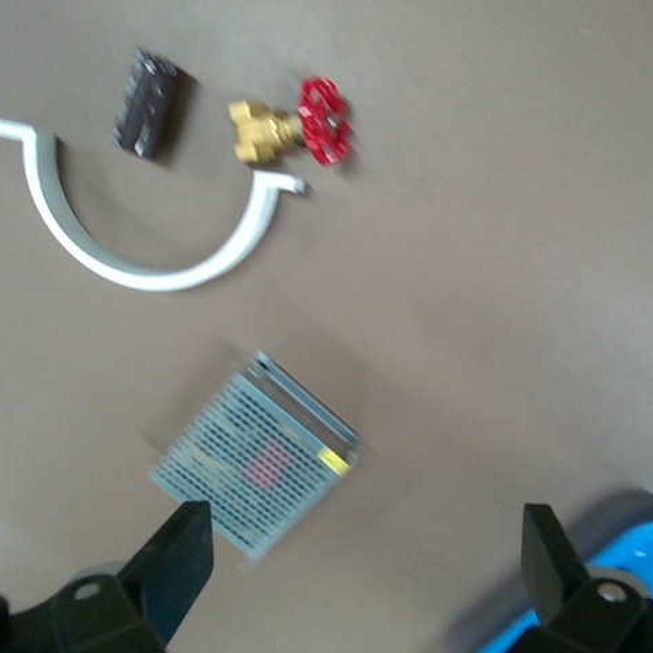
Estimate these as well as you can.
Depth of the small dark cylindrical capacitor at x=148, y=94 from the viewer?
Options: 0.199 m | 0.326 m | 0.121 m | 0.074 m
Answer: 0.326 m
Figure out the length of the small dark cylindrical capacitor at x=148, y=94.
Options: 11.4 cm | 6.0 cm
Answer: 6.0 cm
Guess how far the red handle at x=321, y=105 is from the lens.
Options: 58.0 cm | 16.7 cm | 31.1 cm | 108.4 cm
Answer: 31.1 cm
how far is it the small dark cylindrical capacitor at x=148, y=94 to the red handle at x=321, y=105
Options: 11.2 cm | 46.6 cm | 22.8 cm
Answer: 11.2 cm
